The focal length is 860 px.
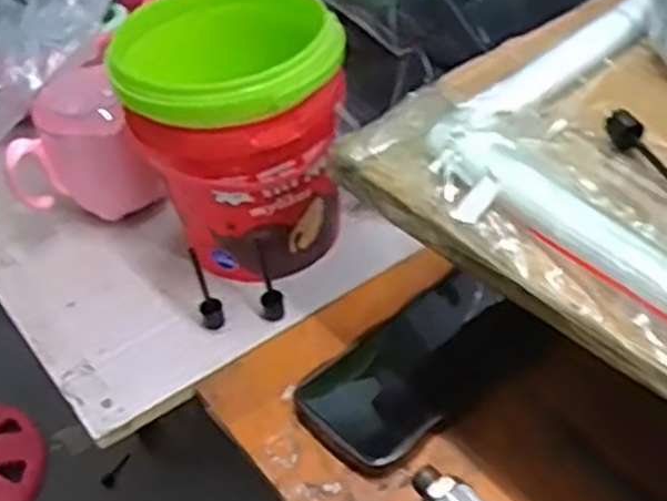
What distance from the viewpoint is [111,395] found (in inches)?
20.56

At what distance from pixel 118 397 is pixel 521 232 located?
0.895 ft

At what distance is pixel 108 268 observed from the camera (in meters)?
0.612

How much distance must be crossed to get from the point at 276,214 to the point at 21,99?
0.684 ft

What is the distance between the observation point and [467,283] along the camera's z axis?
719mm

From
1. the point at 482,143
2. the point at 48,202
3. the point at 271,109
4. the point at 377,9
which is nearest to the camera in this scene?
the point at 482,143

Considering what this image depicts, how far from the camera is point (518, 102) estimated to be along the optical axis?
0.435m

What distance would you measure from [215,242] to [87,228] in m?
0.138

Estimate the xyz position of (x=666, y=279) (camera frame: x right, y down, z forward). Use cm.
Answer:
(12.8, 1.1, 32.7)

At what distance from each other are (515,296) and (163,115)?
0.758 ft

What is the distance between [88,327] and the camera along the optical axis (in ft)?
1.877

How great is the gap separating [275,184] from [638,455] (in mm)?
258

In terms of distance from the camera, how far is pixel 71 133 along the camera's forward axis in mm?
583

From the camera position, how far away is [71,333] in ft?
1.868

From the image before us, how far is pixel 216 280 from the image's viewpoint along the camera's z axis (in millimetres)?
571

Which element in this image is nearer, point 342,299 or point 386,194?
point 386,194

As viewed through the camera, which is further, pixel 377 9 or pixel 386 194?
pixel 377 9

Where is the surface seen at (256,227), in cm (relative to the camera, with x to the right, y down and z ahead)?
(-4.7, -1.4, 54.3)

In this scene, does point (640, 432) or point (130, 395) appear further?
point (130, 395)

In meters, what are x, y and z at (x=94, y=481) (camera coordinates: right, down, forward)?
(-0.369, 0.359, 1.338)

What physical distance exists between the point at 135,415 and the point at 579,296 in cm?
28.6

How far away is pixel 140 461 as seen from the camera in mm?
1328

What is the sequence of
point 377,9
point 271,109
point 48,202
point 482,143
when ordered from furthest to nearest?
point 48,202 → point 377,9 → point 271,109 → point 482,143
